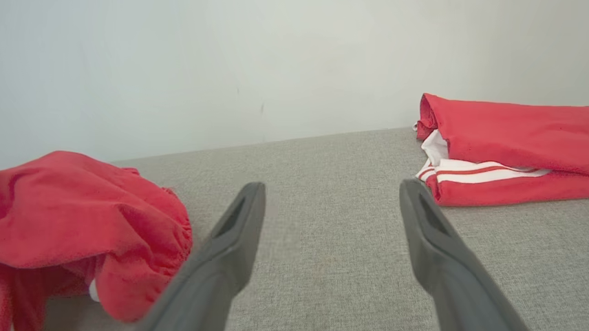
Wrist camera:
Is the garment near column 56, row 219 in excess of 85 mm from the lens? yes
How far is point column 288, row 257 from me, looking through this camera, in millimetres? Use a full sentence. The range from the camera to point column 288, row 257 is 242 mm.
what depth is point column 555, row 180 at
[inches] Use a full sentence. Point column 555, row 180 is at a depth of 9.6 in.
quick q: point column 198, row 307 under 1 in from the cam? no
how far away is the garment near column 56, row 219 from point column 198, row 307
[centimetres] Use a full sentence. Point column 198, row 307 and the garment near column 56, row 219 are 14.8 cm apart.
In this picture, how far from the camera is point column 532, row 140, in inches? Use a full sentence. From the viewpoint of this photo, point column 532, row 140 is 11.0 in away.
